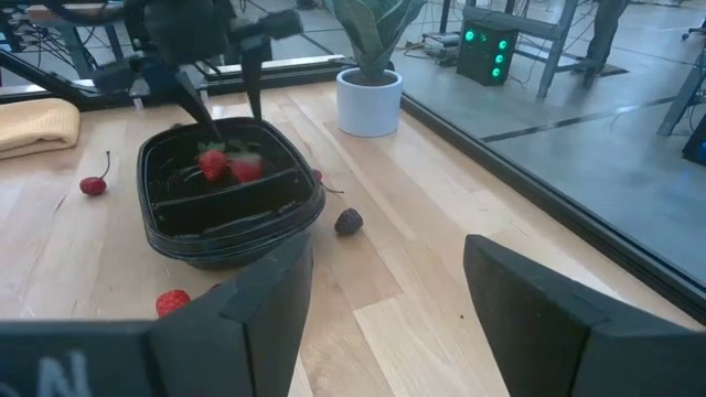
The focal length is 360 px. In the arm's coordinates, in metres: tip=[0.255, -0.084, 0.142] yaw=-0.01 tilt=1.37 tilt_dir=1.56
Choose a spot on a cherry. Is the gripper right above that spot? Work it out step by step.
Cherry: pixel (94, 186)
Spot straight below the gripper: below the image
Gap right in the image ≈ -0.298 m
Gap up in the image ≈ 0.259 m
Image right, in the arm's axes = (cos(yaw), sin(yaw)) = (cos(-0.01), sin(-0.01)) = (1.000, -0.010)
Image up, in the arm's axes = (-sin(yaw), cos(yaw)) = (0.010, 1.000)
Move = gap right * image right + gap up * image up = -0.298 * (1.000, -0.010) + 0.259 * (0.010, 1.000) = (-0.295, 0.262) m
New position = tip + move = (0.255, -0.084) + (-0.295, 0.262) = (-0.040, 0.178) m
Length of the move = sqrt((-0.295)^2 + 0.262^2) = 0.395 m
Lined up (within 0.02 m)? 0.395 >= 0.02, so no
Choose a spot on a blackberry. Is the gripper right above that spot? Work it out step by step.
Blackberry: pixel (350, 222)
Spot straight below the gripper: below the image
Gap right in the image ≈ -0.011 m
Gap up in the image ≈ 0.199 m
Image right, in the arm's axes = (cos(yaw), sin(yaw)) = (cos(-0.01), sin(-0.01)) = (1.000, -0.010)
Image up, in the arm's axes = (-sin(yaw), cos(yaw)) = (0.010, 1.000)
Move = gap right * image right + gap up * image up = -0.011 * (1.000, -0.010) + 0.199 * (0.010, 1.000) = (-0.009, 0.199) m
New position = tip + move = (0.255, -0.084) + (-0.009, 0.199) = (0.246, 0.115) m
Length of the move = sqrt((-0.009)^2 + 0.199^2) = 0.199 m
Lined up (within 0.02 m)? 0.199 >= 0.02, so no
